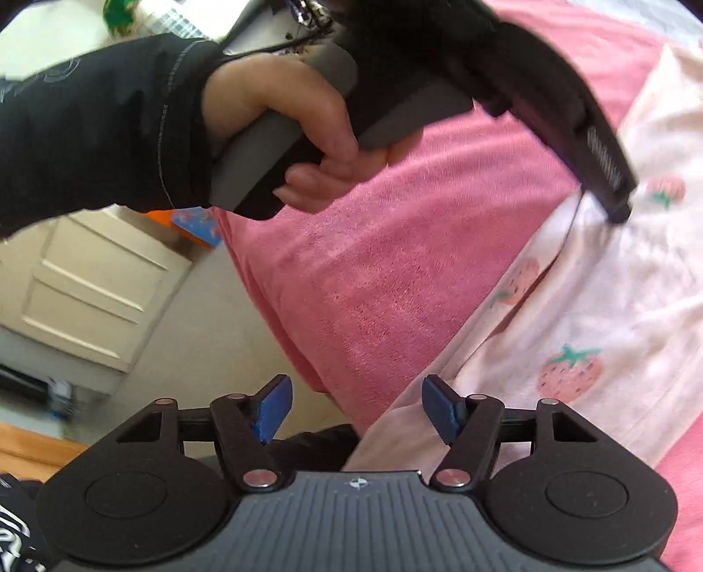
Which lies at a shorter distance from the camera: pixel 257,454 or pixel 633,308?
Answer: Pixel 257,454
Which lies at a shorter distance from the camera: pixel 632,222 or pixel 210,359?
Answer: Pixel 632,222
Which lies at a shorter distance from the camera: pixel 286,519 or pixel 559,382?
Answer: Pixel 286,519
